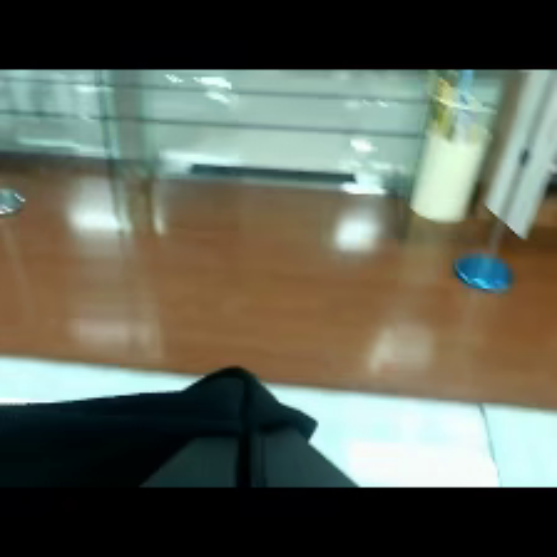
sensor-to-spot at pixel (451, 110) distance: 1.15 meters
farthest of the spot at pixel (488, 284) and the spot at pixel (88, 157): The spot at pixel (88, 157)
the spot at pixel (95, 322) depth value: 1.03 meters
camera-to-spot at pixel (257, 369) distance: 0.94 meters
